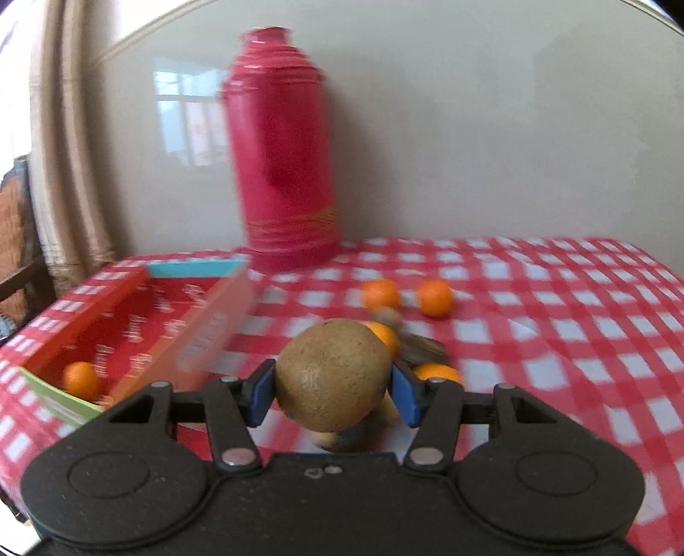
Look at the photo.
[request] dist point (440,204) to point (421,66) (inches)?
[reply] 9.4
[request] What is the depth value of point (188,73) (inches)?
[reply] 18.7
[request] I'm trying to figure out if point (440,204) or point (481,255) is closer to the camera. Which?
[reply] point (481,255)
